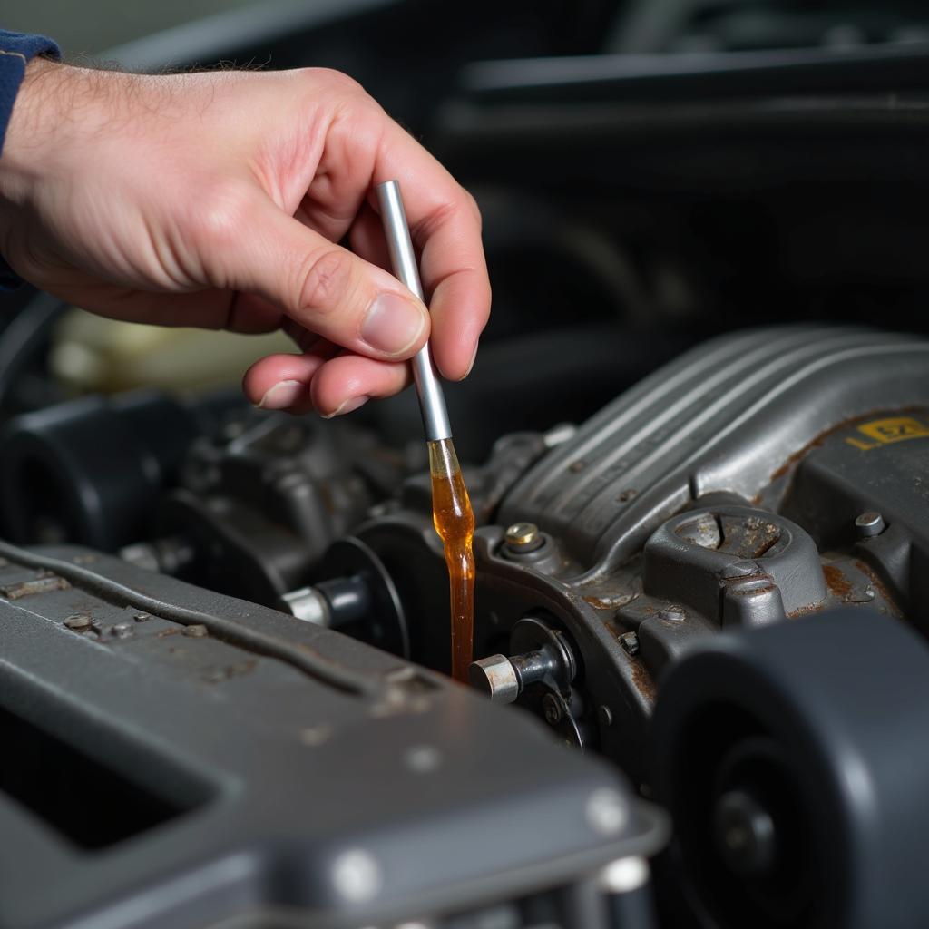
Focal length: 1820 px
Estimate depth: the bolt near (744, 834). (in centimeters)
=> 45.4
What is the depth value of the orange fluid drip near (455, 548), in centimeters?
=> 59.6
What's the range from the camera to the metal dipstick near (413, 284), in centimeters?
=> 61.6
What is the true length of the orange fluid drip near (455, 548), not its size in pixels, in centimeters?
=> 8.0
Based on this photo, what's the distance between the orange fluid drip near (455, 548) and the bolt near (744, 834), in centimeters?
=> 17.3
